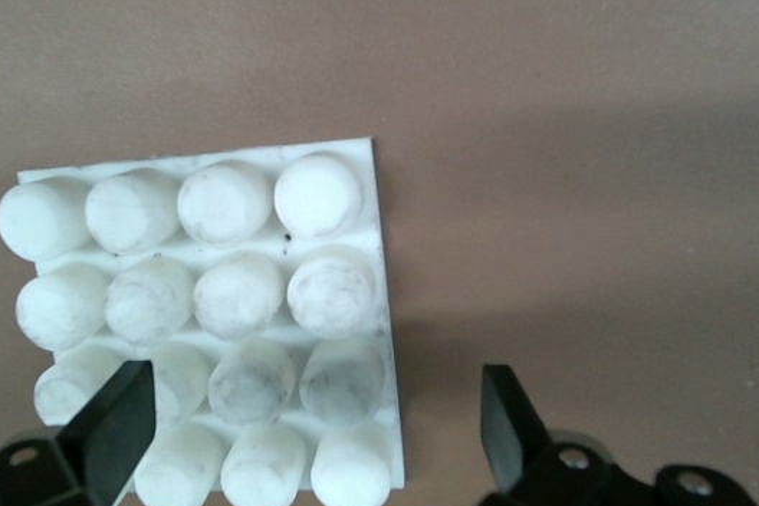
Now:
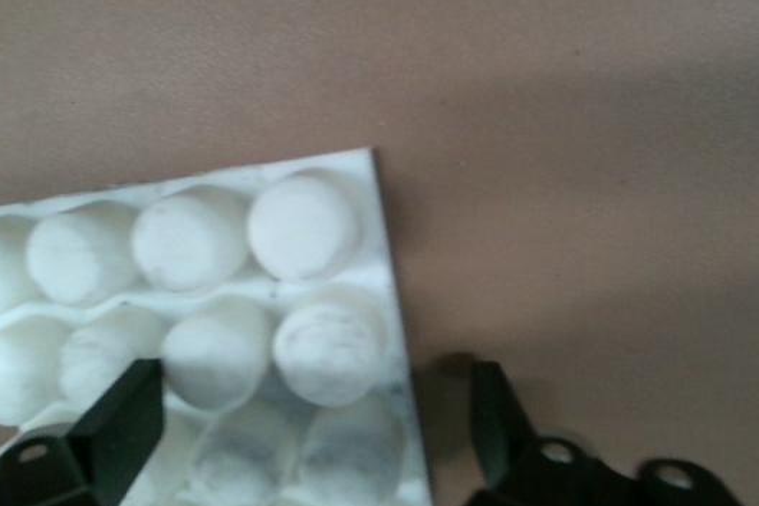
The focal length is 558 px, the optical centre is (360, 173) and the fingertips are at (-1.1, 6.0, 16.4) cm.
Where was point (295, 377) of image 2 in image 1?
[304, 313]
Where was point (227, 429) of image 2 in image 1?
[244, 356]
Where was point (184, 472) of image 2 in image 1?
[206, 390]
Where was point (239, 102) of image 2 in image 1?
[267, 94]
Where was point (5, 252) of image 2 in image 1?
[66, 205]
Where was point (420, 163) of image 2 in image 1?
[411, 153]
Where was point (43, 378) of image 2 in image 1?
[90, 312]
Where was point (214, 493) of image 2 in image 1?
[230, 408]
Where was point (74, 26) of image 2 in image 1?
[129, 20]
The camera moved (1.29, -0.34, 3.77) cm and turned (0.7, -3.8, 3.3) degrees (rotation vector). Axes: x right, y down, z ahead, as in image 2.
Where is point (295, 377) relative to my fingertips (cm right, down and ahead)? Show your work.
Match in image 1: (304, 313)
Lens distortion: small
With the camera's turn undone = (304, 313) rotated by (-0.7, 3.8, -3.3) degrees = (349, 322)
Parallax in y = 322 - 377 = -55 px
Pixels from centre = 322 - 173 = 149 px
Depth = (focal length * move down - pixels from centre * move ahead) / parallax = (558 * (-0.34) - 149 * 3.77) / (-55) = (-189.72 - 561.73) / (-55) = -751.45 / (-55) = 13.7 cm
Right of the camera = (x - centre x) * depth / focal length = (295 - 360) * 13.7 / 558 = -1.6 cm
Down from the camera = (y - centre y) * depth / focal length = (377 - 173) * 13.7 / 558 = 5.0 cm
Offset = (right, down, depth) - fingertips = (-1.6, 5.0, 13.7) - (-1.1, 6.0, 16.4) = (-0.5, -1.0, -2.7) cm
Would closing now pinch that exact spot? maybe
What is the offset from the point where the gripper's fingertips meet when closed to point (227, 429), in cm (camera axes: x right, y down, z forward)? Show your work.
Match in image 1: (244, 356)
Lens distortion: small
With the camera's turn undone = (244, 356) rotated by (-0.7, 3.8, -3.3) degrees = (293, 367)
Parallax in x = 293 - 227 = 66 px
Pixels from centre = 293 - 360 = -67 px
Depth = (focal length * move right - pixels from centre * move ahead) / parallax = (558 * 1.29 - (-67) * 3.77) / 66 = (719.82 - (-252.59)) / 66 = 972.41 / 66 = 14.7 cm
Right of the camera = (x - centre x) * depth / focal length = (227 - 360) * 14.7 / 558 = -3.5 cm
Down from the camera = (y - centre y) * depth / focal length = (429 - 173) * 14.7 / 558 = 6.7 cm
Offset = (right, down, depth) - fingertips = (-3.5, 6.7, 14.7) - (-1.1, 6.0, 16.4) = (-2.4, 0.7, -1.7) cm
Would closing now pinch that exact spot? maybe
